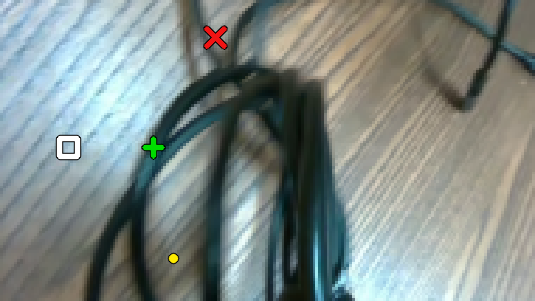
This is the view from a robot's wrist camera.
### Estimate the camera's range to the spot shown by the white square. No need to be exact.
8 in

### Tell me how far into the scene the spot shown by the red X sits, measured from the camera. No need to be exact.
8 in

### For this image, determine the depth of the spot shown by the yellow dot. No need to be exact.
8 in

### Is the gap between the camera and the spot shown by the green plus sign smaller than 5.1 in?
no

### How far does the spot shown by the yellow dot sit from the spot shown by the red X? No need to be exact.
4 in

